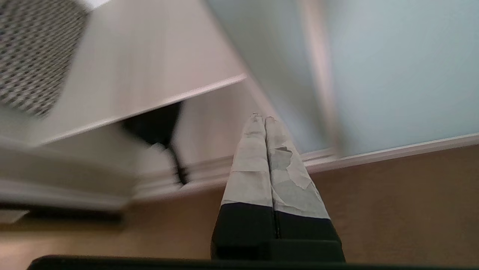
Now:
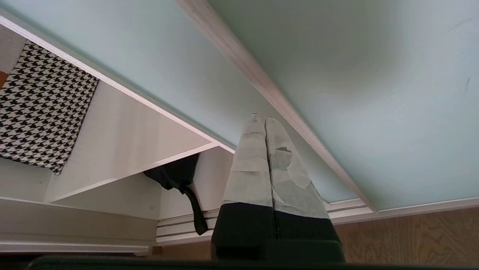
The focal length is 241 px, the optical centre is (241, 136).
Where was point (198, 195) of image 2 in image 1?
[178, 151]
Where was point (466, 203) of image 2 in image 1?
[402, 153]
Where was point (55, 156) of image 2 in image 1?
[43, 98]
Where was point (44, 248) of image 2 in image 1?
[26, 191]
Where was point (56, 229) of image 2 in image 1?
[40, 172]
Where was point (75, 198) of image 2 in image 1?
[59, 145]
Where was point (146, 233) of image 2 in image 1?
[124, 188]
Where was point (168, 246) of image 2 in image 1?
[145, 202]
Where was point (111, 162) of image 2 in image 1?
[114, 102]
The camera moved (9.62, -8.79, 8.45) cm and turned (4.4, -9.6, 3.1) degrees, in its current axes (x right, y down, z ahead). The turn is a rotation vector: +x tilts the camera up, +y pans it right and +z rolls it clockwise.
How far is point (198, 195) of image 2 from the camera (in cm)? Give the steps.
Same point in image 1: (178, 151)
Lens distortion: small
Without the rotation = (178, 151) rotated by (-4.4, 9.6, -3.1) degrees = (221, 171)
Disparity in y = 171 - 195 = -24 px
Pixels from centre = 171 - 136 = 35 px
Depth = (focal length · move down - pixels from centre · move ahead) / disparity = (241 · (-8.79) - 35 · 8.45) / (-24) = (-2118.39 - 295.75) / (-24) = -2414.14 / (-24) = 100.6 cm
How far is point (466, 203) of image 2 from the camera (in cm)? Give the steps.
Same point in image 1: (402, 153)
Lens distortion: small
Without the rotation = (402, 153) rotated by (-4.4, 9.6, -3.1) degrees = (471, 164)
Disparity in y = 164 - 203 = -39 px
Pixels from centre = 164 - 136 = 28 px
Depth = (focal length · move down - pixels from centre · move ahead) / disparity = (241 · (-8.79) - 28 · 8.45) / (-39) = (-2118.39 - 236.6) / (-39) = -2354.99 / (-39) = 60.4 cm
